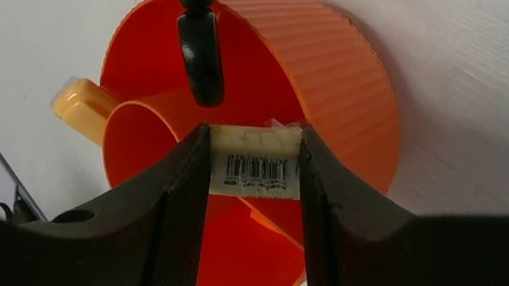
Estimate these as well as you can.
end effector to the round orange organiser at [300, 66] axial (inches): 1.2
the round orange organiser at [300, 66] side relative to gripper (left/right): right
